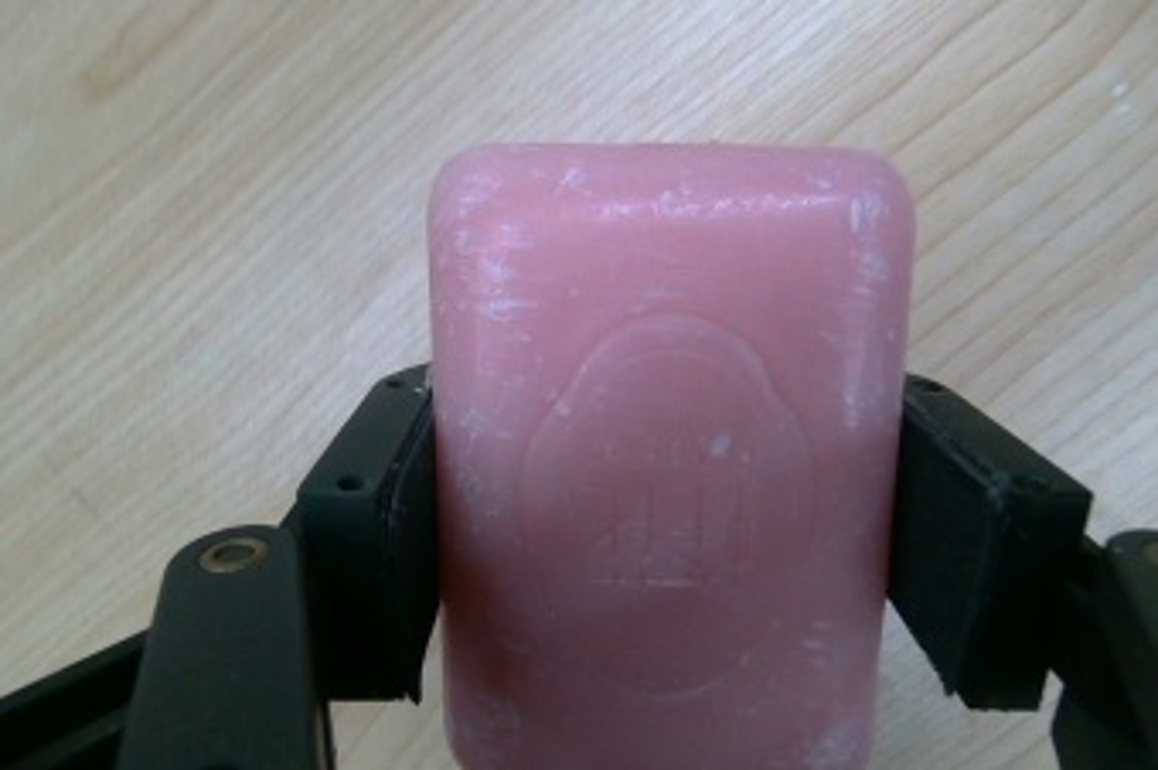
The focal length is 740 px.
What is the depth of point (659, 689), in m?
0.081
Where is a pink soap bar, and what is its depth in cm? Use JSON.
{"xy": [672, 281], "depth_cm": 7.3}
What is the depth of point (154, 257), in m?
0.144
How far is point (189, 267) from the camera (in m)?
0.144
